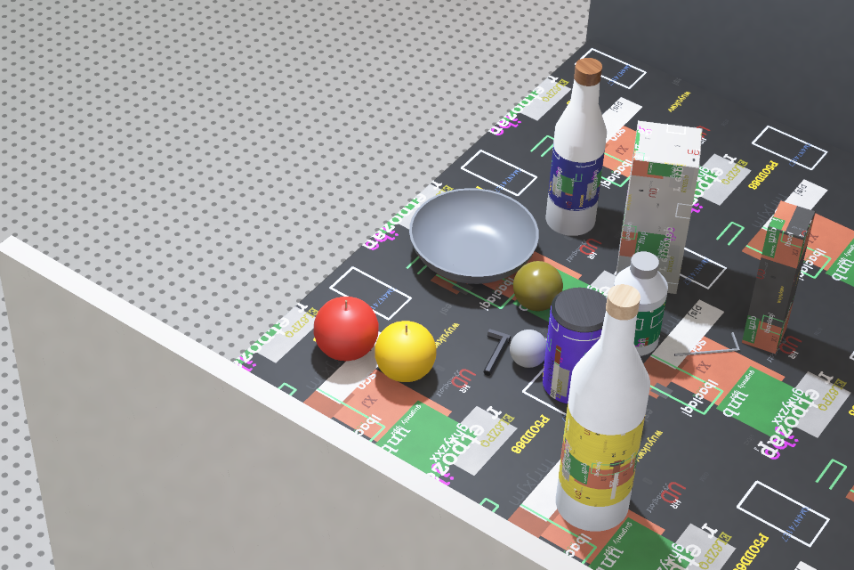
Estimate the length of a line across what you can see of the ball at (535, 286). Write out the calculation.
Actual size ~ 5.5 cm
Edge pixels: (523, 305), (551, 264)
Size in the image = sqrt((551 - 523)**2 + (305 - 264)**2) = 50 px
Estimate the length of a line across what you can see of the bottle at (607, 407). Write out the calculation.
Actual size ~ 7.5 cm
Edge pixels: (568, 401), (645, 414)
Size in the image = sqrt((645 - 568)**2 + (414 - 401)**2) = 78 px
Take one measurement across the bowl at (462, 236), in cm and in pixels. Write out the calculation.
Actual size ~ 15.0 cm
Edge pixels: (410, 236), (538, 236)
Size in the image = 538 - 410 = 128 px
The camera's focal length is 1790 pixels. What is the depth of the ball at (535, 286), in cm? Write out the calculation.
Distance = focal length * actual size / size in the image = 1790 * 5.5 / 50 = 196.9 cm
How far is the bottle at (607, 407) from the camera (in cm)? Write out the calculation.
Distance = focal length * actual size / size in the image = 1790 * 7.5 / 78 = 172.1 cm
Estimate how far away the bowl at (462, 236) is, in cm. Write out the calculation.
Distance = focal length * actual size / size in the image = 1790 * 15.0 / 128 = 209.8 cm
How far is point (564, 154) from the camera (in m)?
2.061
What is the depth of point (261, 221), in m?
3.368
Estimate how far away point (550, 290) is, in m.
2.012
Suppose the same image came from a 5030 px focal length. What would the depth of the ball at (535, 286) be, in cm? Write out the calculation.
Distance = focal length * actual size / size in the image = 5030 * 5.5 / 50 = 553.3 cm
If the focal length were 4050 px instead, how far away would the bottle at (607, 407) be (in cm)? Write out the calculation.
Distance = focal length * actual size / size in the image = 4050 * 7.5 / 78 = 389.4 cm
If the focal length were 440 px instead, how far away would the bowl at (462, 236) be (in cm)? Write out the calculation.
Distance = focal length * actual size / size in the image = 440 * 15.0 / 128 = 51.6 cm
